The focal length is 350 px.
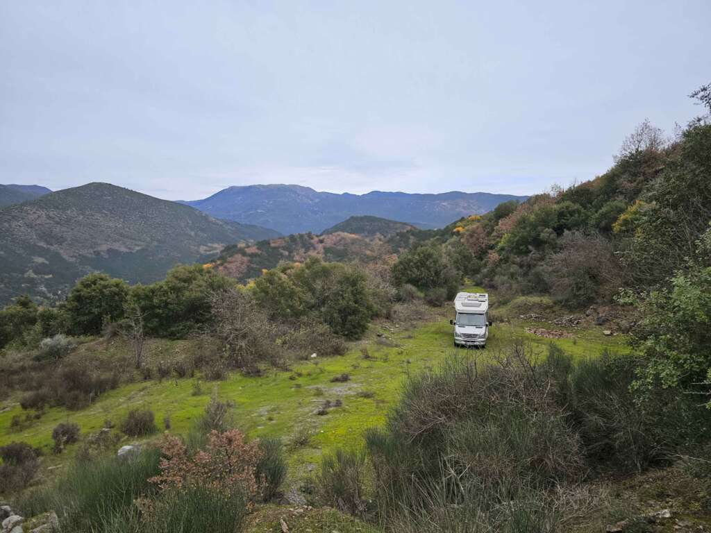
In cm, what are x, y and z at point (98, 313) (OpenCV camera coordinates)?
(-1273, 233, 1739)

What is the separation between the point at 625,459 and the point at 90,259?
94051mm

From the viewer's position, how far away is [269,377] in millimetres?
12234

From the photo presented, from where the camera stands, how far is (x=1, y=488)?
230 inches

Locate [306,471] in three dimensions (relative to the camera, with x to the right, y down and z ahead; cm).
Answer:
(-80, 335, 573)

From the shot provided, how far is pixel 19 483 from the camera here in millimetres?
5965

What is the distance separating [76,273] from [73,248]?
28.5 ft

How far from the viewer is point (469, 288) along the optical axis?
29.9 metres

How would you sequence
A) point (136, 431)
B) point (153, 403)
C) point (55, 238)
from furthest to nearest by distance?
point (55, 238) > point (153, 403) > point (136, 431)

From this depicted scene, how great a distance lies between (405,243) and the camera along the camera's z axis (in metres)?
72.6

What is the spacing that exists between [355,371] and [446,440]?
8719 mm

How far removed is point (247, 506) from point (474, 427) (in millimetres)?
2558

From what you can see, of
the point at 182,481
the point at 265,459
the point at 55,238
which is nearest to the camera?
the point at 182,481

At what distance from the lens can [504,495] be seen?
278 centimetres

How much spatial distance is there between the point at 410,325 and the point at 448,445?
1694 cm

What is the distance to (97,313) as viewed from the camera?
17.3 m

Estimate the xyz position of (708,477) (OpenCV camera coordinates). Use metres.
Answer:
(3.17, 1.90, 3.14)

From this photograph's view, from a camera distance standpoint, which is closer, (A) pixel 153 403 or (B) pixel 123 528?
(B) pixel 123 528

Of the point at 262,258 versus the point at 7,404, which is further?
the point at 262,258

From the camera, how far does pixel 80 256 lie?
75188 mm

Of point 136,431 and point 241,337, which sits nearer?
point 136,431

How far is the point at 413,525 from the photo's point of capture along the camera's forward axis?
2.75 m

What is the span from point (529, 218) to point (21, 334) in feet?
117
